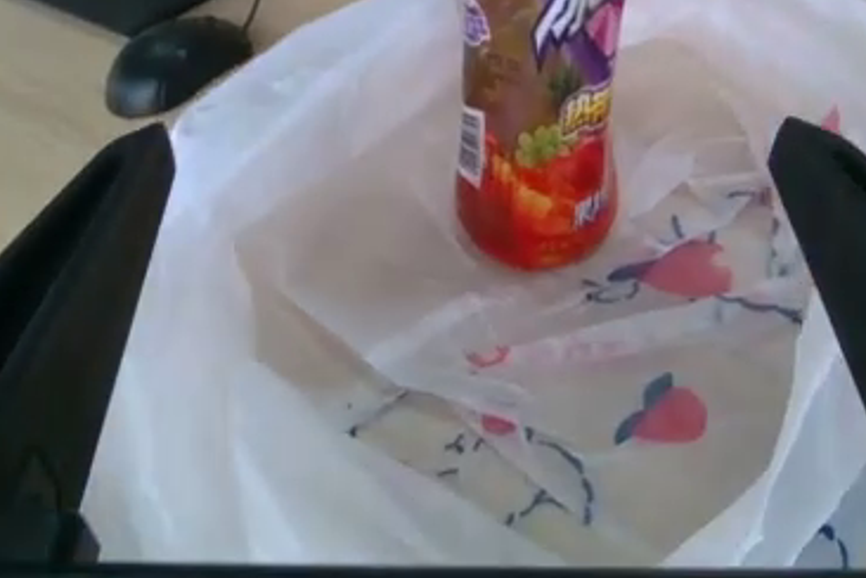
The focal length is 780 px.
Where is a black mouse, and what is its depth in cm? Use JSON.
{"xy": [183, 50], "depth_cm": 39.3}
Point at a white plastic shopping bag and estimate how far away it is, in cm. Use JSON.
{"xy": [401, 403], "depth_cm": 23.6}
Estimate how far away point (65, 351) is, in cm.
8.2
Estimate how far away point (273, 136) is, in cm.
23.3
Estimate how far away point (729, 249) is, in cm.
27.6
